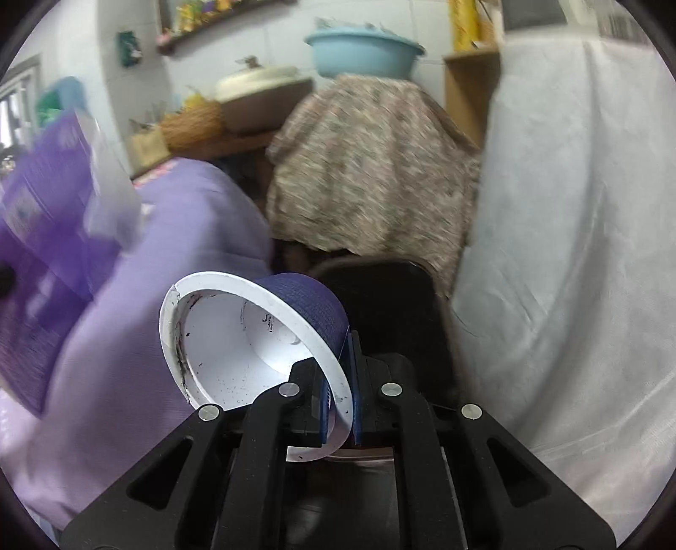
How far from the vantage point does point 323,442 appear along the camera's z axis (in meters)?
0.06

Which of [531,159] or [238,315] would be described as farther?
[531,159]

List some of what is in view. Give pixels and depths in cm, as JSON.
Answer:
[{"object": "white-lined dark blue paper cup", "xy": [253, 338], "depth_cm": 13.5}]

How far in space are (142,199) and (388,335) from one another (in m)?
0.54

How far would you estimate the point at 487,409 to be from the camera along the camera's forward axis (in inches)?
12.43

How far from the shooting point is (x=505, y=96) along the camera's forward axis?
26.6 centimetres

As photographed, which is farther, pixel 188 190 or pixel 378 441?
pixel 188 190

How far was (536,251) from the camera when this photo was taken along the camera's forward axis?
24.2 centimetres

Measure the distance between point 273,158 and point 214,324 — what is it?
64.1 cm

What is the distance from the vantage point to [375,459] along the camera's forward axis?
210 mm

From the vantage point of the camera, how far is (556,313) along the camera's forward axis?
20.6 cm

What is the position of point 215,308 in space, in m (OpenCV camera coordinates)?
(-0.059, 0.016, 0.114)

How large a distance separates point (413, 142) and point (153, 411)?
2.216 ft

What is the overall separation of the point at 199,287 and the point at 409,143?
0.62 metres

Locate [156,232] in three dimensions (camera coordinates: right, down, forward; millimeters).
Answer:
(-205, -48, 239)

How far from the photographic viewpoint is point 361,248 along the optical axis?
2.537 ft

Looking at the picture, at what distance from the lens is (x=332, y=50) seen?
0.49 m

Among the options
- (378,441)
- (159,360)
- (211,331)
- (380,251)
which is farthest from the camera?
(380,251)
